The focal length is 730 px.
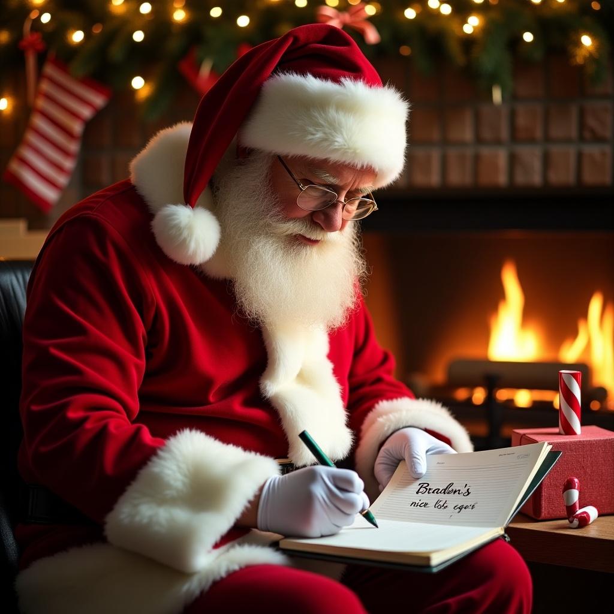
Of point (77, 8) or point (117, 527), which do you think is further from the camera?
point (77, 8)

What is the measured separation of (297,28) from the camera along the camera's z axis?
4.37 feet

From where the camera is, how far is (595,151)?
2689 millimetres

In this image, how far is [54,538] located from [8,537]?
0.32 feet

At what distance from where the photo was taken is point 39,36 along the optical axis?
2.93 meters

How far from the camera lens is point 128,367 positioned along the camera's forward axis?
1126mm

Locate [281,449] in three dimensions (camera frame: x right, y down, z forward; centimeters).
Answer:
(-5, 26, 132)

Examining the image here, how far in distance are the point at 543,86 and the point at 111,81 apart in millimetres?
1707

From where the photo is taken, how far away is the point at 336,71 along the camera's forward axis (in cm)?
134

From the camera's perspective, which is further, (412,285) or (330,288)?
(412,285)

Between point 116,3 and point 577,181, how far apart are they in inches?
76.3

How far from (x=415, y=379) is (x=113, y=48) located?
1.84 metres

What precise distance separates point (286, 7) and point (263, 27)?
4.5 inches

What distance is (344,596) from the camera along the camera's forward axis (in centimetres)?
95

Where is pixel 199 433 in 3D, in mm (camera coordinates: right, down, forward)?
(-162, 192, 1099)

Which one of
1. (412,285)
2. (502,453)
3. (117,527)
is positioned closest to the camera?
(117,527)

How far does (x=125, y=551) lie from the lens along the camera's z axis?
1.06 m

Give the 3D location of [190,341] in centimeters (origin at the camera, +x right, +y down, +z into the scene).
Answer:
(-20, 6, 122)

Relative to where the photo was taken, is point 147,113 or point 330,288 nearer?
point 330,288

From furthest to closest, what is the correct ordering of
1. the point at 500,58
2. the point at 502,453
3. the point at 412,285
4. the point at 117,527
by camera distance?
the point at 412,285
the point at 500,58
the point at 502,453
the point at 117,527

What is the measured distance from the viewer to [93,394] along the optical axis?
1.07m

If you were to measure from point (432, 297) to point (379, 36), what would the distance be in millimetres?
1129

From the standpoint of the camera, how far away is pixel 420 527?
109 centimetres
